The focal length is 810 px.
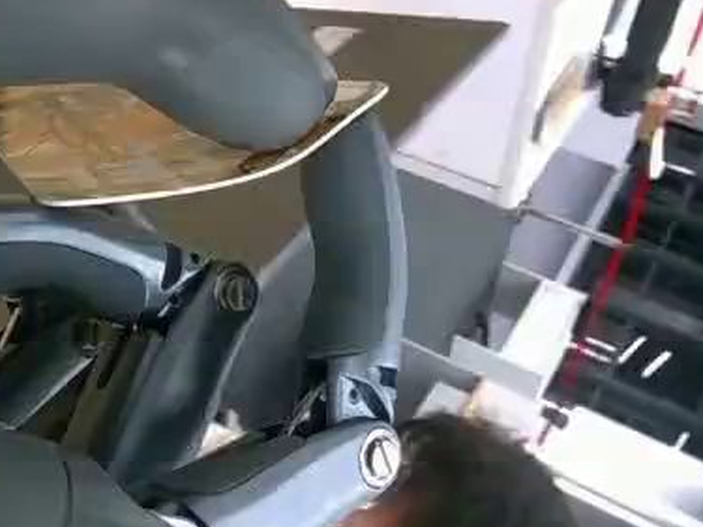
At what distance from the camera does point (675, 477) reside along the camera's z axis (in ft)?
16.817

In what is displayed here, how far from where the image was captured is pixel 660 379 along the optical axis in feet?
17.780

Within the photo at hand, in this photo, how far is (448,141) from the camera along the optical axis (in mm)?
724

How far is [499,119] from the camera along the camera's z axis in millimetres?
682

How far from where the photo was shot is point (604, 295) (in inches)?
216.16

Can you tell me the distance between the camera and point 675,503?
16.745 feet

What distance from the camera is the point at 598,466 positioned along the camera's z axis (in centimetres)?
520.5

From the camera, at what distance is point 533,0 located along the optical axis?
61.2 cm

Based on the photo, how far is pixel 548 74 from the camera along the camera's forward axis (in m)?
0.657
